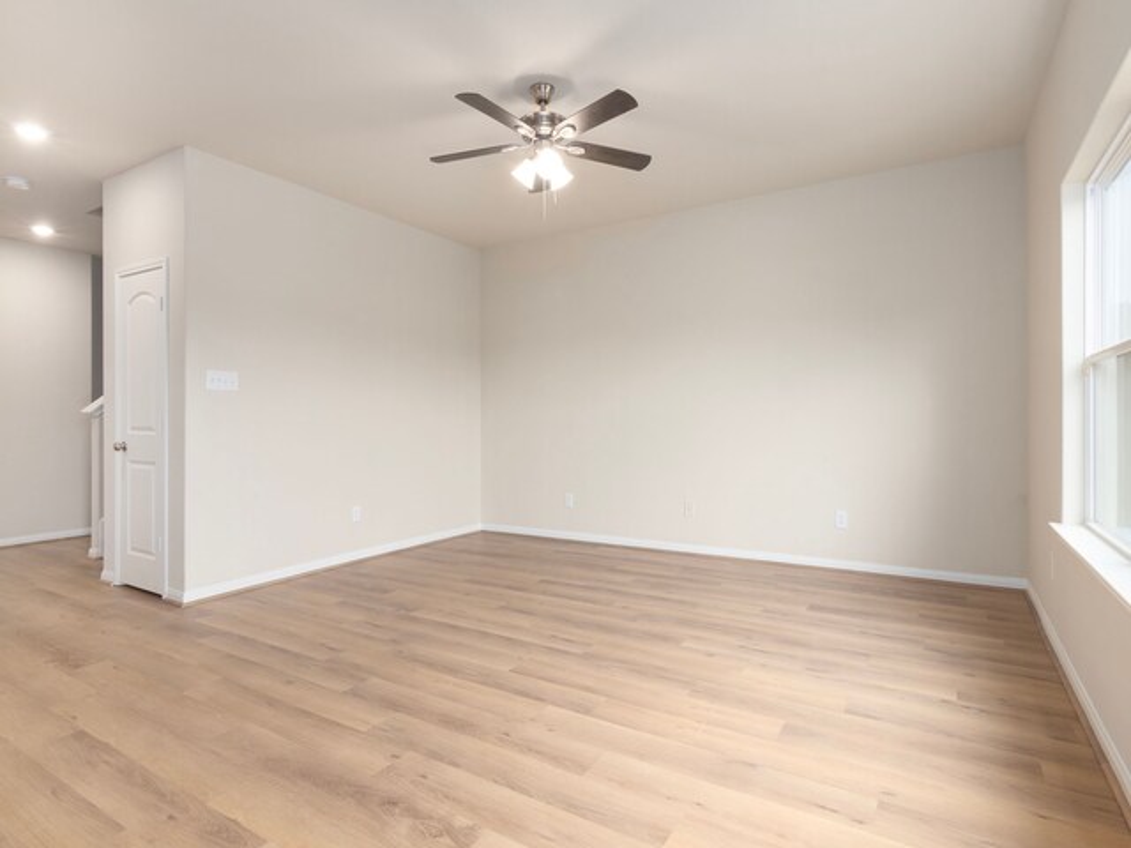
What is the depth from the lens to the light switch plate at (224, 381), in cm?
389.6
